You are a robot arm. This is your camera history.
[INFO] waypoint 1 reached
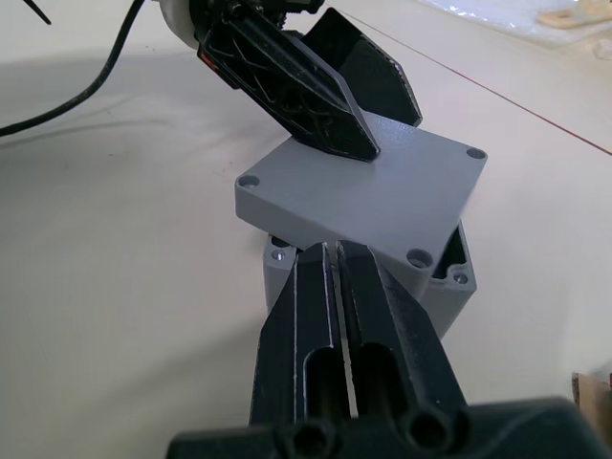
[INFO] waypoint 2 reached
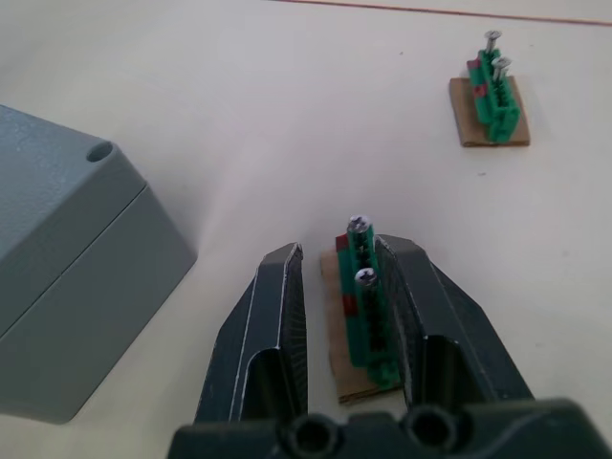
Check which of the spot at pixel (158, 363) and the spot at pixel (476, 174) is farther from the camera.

the spot at pixel (476, 174)

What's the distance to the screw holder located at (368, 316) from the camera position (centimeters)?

9.8 cm

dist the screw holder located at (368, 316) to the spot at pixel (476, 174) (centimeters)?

8.0 cm

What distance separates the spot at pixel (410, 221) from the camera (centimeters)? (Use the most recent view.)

13.3 cm

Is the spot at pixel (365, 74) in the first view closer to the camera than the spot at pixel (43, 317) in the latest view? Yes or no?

no

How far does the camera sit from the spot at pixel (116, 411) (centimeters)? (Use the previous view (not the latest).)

11.6 cm

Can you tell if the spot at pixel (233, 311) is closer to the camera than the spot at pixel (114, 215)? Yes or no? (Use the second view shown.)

yes

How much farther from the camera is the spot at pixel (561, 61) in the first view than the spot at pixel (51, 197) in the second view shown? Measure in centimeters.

33.0 cm

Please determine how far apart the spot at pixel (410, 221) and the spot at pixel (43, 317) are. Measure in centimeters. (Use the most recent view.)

11.4 cm

